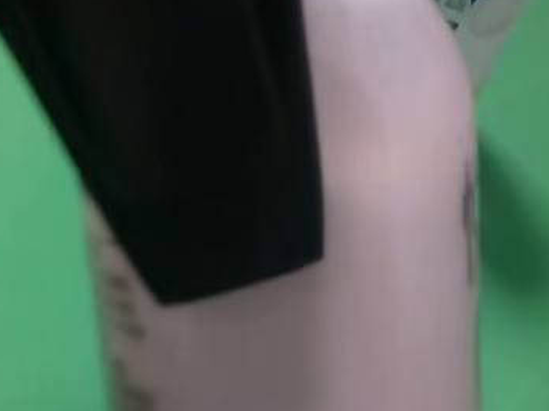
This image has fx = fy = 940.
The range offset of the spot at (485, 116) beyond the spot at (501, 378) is 7.5 centimeters.
